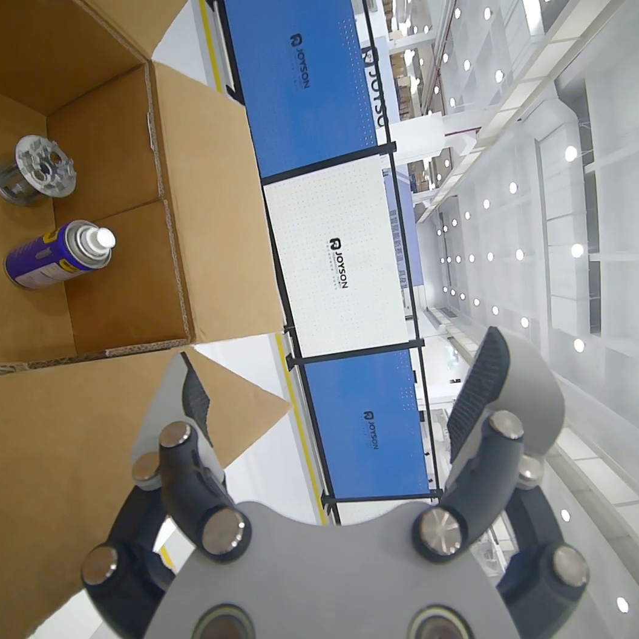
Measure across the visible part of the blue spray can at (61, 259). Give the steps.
True size ≈ 4.4 cm
Opposite edges: (52, 231), (68, 279)
Apparent size = √((68 − 52)² + (279 − 231)²) = 51 px
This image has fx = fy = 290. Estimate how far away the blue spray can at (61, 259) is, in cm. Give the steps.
Distance from the camera = focal length × true size ÷ apparent size = 290 × 4.4 ÷ 51 = 25.0 cm
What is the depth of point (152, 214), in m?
0.291
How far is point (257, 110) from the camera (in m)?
2.235
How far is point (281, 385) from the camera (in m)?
2.357
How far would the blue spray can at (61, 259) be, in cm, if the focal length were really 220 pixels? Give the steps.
Distance from the camera = focal length × true size ÷ apparent size = 220 × 4.4 ÷ 51 = 19.0 cm
